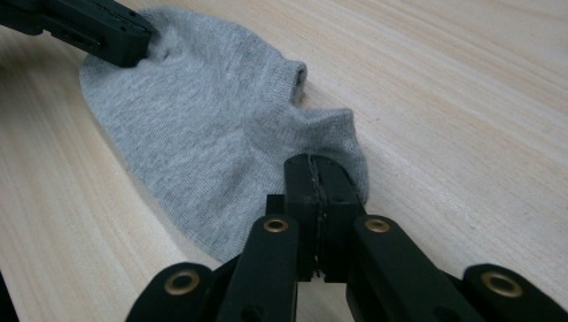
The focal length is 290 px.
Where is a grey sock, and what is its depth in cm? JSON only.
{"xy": [201, 118], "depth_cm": 12.9}
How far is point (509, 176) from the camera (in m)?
0.108
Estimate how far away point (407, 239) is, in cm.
6.6
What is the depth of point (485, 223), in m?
0.103
